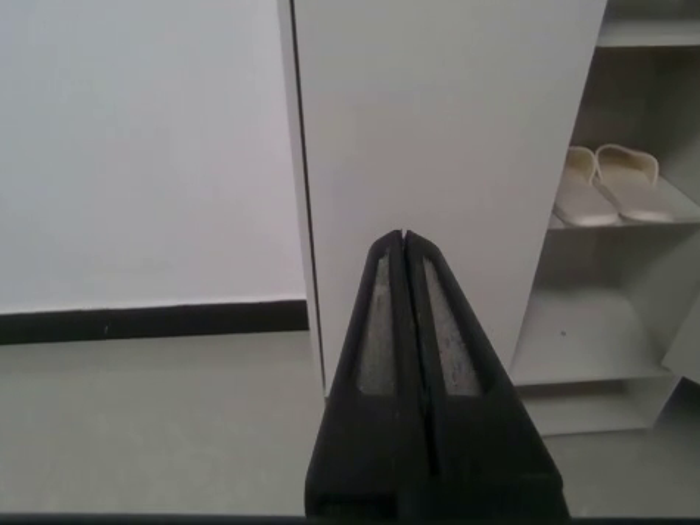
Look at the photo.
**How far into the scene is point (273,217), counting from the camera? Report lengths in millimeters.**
approx. 908 millimeters

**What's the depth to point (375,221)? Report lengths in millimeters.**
approx. 547 millimeters

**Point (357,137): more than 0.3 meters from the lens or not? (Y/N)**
Y

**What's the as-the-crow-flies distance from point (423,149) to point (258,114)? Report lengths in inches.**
approx. 15.4 inches

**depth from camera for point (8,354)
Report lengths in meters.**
approx. 1.032 meters

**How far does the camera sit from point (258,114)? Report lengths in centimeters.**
approx. 79.3 centimeters

